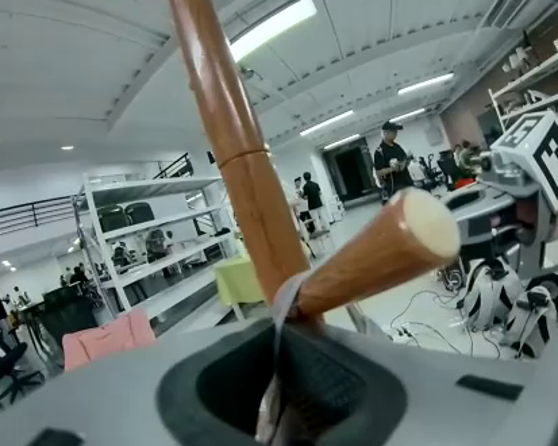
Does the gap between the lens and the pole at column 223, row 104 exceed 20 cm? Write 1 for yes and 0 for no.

0

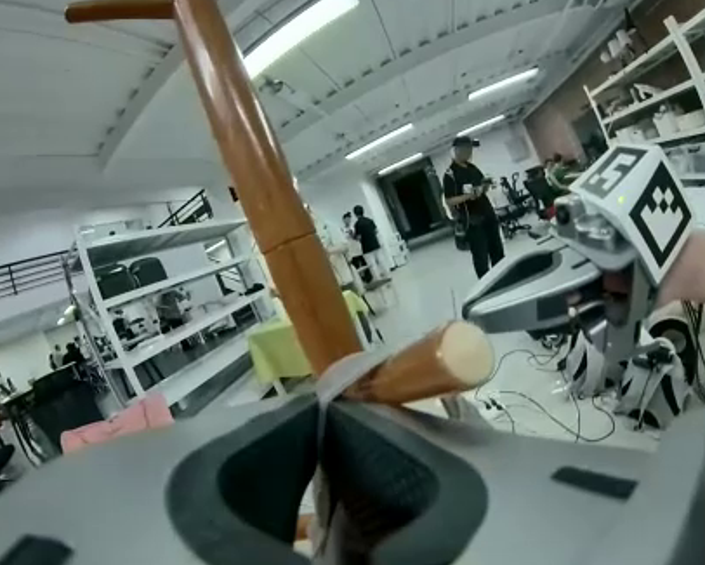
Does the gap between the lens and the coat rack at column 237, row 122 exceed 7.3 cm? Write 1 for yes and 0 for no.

1

